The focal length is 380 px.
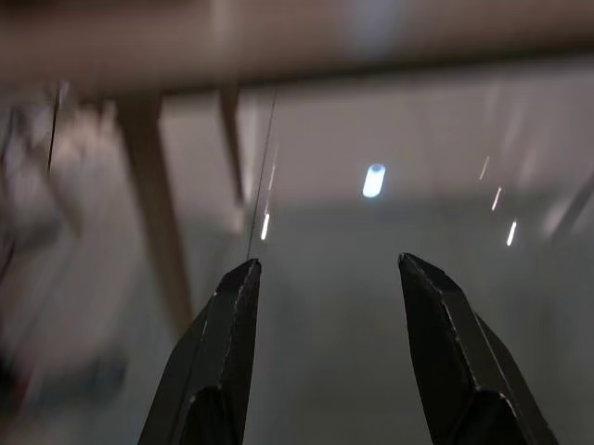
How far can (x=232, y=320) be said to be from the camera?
81 mm

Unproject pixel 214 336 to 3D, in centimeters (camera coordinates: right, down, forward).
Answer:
(-1.7, 2.3, 7.7)

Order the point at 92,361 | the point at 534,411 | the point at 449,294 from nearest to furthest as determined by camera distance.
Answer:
the point at 534,411 → the point at 449,294 → the point at 92,361

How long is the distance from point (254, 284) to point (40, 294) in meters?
0.956

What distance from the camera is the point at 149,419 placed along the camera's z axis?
6.4 centimetres

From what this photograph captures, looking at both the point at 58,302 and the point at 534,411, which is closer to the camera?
the point at 534,411

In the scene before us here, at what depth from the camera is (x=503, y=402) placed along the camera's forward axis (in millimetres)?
65

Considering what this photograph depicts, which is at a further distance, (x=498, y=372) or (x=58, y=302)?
(x=58, y=302)

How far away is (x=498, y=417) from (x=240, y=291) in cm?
5.7

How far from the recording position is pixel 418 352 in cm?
9.3

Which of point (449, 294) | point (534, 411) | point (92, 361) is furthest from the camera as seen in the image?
point (92, 361)

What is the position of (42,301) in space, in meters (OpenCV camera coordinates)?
(-0.580, 0.181, 0.846)

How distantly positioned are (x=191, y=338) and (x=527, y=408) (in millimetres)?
63

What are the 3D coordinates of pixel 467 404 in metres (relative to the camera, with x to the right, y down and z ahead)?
(0.031, 0.034, 0.069)

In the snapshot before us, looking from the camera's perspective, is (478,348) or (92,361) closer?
(478,348)

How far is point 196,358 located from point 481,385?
52mm

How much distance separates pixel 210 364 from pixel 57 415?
905mm

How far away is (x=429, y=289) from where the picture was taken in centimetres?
8.9

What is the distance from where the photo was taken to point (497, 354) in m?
0.072

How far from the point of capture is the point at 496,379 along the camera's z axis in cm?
6.7

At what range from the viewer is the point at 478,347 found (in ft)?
0.239

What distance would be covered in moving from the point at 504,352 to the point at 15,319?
103.6 cm

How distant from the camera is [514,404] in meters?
0.064
